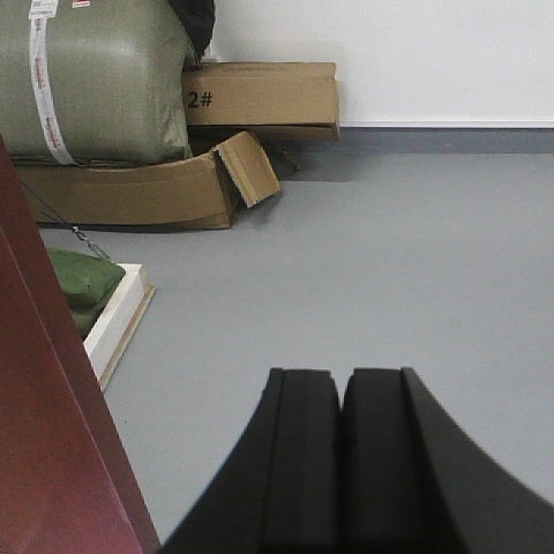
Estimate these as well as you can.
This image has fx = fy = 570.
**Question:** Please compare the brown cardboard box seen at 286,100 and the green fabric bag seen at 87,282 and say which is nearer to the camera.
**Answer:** The green fabric bag

